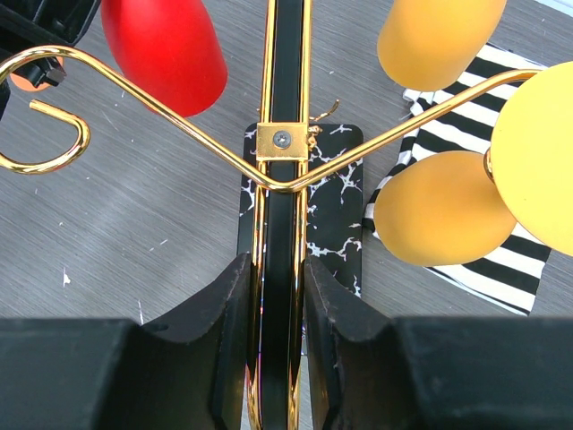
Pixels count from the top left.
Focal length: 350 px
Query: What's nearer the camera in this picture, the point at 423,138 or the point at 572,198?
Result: Looks like the point at 572,198.
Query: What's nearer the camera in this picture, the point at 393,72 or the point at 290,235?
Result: Looks like the point at 290,235.
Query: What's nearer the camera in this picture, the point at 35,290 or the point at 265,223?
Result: Looks like the point at 265,223.
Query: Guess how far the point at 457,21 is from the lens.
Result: 9.3 inches or so.
